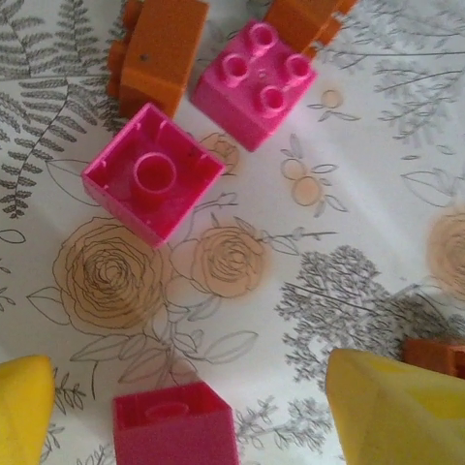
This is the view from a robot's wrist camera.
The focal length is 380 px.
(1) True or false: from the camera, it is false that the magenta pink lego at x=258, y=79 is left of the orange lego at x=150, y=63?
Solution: true
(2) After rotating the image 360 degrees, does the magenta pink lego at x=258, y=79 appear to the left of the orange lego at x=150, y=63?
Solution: no
